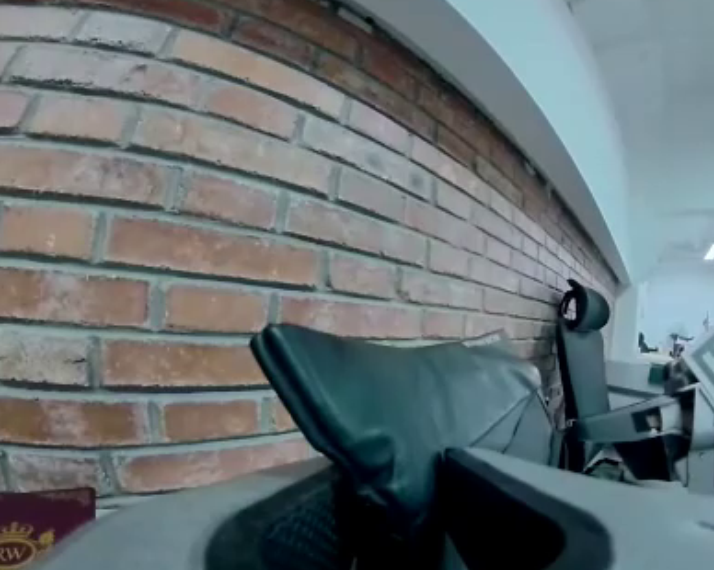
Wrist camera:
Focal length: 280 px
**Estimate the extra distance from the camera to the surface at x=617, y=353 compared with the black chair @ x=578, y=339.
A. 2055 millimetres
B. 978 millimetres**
B

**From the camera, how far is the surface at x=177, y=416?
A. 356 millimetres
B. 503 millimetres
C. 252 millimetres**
C

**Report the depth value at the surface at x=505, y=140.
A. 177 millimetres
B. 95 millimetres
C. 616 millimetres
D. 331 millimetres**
C

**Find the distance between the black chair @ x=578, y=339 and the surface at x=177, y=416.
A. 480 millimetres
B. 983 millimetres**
B

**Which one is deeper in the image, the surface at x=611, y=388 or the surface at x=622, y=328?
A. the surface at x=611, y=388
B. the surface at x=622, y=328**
B

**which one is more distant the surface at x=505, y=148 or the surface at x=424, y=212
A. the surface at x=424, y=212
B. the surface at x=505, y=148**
B

